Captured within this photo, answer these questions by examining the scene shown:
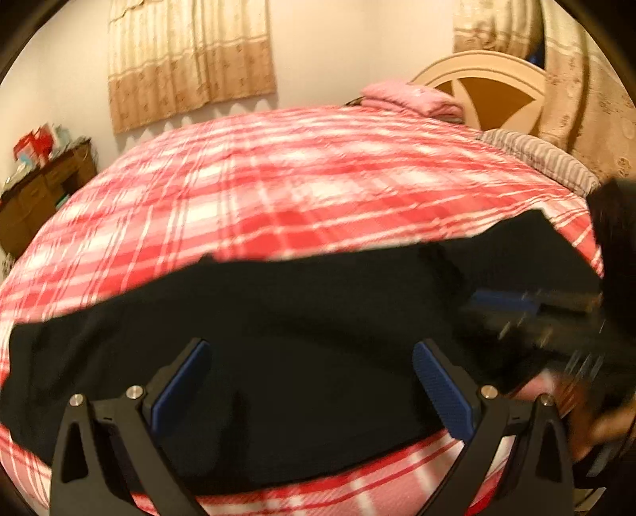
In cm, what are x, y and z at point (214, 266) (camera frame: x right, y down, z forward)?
(-7.4, -0.3, 17.7)

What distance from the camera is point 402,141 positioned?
0.546 metres

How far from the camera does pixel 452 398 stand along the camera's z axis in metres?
0.067

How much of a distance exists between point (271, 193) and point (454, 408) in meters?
0.300

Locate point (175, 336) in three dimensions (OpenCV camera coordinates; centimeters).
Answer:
(-9.3, 4.5, 14.4)

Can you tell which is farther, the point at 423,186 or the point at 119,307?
the point at 423,186

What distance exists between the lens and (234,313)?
6.10 inches

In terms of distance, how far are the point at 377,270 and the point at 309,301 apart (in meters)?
0.059

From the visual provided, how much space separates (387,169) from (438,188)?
0.314 feet

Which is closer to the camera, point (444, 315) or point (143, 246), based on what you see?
point (444, 315)

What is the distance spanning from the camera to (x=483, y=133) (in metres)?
0.703

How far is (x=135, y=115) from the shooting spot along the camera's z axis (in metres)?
1.380

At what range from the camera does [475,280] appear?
168mm

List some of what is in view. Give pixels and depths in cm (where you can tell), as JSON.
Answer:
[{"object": "striped pillow", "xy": [540, 158]}, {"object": "headboard", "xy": [493, 83]}, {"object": "bed", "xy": [301, 190], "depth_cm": 31.1}, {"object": "folded pink blanket", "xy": [413, 99], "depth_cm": 96.9}, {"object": "black pants", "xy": [301, 341], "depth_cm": 14.3}]

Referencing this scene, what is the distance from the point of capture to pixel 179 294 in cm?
16.4

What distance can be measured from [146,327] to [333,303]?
0.138 m

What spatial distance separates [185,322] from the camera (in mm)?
151

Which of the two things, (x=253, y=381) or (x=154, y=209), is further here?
(x=154, y=209)
